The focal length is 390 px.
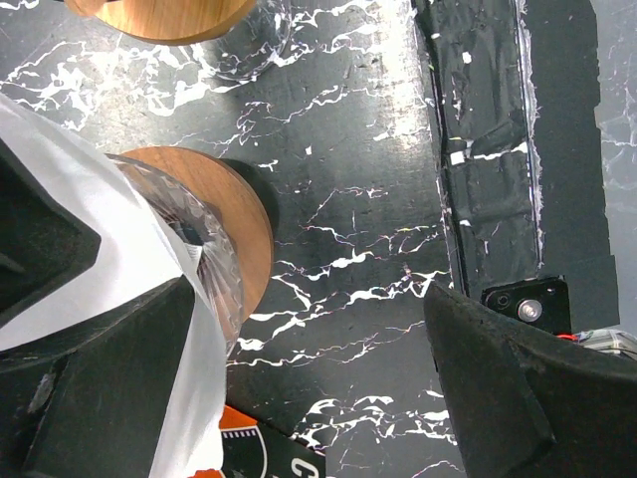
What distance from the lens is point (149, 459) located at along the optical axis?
0.370 feet

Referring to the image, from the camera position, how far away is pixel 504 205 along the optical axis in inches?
12.63

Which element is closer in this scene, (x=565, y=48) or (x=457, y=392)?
(x=457, y=392)

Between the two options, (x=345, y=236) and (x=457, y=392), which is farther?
(x=345, y=236)

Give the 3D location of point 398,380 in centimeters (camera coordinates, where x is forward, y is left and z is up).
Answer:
(35.7, -8.0, -12.7)

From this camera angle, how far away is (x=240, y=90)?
30.6 cm

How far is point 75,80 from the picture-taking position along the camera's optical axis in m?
0.309

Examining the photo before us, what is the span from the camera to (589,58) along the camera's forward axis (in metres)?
0.292

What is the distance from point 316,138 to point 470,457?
0.253m

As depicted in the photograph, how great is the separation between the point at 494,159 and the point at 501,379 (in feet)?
0.872

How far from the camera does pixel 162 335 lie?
0.122m

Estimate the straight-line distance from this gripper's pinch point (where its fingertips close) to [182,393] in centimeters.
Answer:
6.0

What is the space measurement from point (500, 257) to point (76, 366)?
328 millimetres

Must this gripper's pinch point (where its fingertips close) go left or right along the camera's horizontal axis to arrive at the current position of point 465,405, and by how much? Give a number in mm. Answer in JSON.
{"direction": "right", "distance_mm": 45}

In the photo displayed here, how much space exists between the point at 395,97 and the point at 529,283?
19.4 cm

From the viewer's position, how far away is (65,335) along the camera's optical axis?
0.091m

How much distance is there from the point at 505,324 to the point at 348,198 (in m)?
0.231

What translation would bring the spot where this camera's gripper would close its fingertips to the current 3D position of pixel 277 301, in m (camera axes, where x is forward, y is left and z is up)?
(0.194, 0.028, -0.033)

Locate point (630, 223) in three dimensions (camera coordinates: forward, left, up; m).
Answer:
(0.319, -0.264, 0.015)

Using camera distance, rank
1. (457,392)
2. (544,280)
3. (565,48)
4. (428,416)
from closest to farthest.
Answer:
1. (457,392)
2. (565,48)
3. (544,280)
4. (428,416)

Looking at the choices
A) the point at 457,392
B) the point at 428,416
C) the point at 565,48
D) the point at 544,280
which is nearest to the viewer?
the point at 457,392

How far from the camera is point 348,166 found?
31.6cm

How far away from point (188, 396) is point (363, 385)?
244 mm

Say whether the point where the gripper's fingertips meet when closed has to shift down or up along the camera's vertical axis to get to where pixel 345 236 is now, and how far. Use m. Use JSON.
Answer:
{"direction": "up", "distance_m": 0.023}

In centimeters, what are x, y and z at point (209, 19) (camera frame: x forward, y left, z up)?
(16.4, 4.3, 9.4)

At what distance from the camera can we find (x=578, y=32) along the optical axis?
0.947 ft

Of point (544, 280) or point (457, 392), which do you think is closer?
point (457, 392)
